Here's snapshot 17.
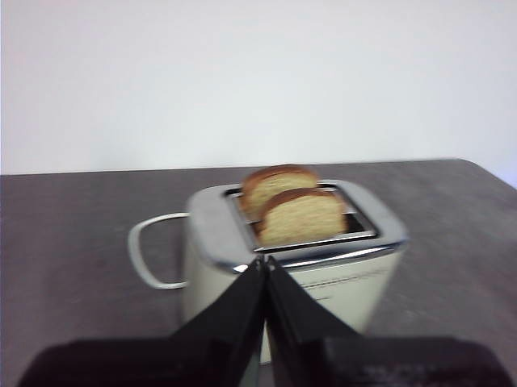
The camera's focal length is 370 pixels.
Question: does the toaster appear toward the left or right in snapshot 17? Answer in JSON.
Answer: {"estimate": "right"}

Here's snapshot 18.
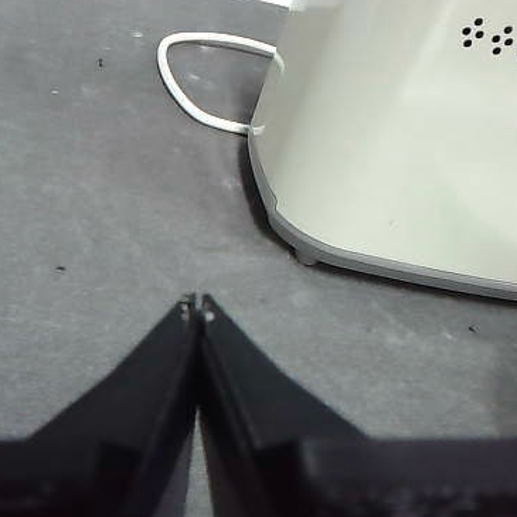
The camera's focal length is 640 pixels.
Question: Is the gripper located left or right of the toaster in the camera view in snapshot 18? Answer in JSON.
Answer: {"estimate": "left"}

